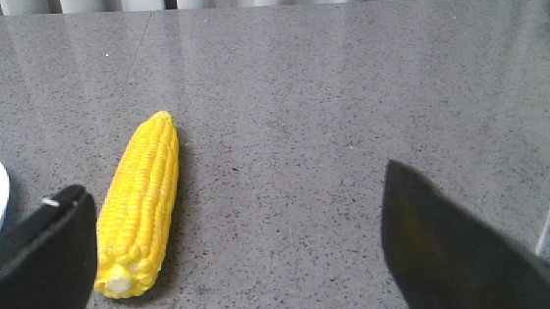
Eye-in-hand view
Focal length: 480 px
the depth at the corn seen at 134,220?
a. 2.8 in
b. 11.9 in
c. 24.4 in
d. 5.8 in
b.
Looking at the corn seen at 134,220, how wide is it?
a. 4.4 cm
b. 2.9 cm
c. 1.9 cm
a.
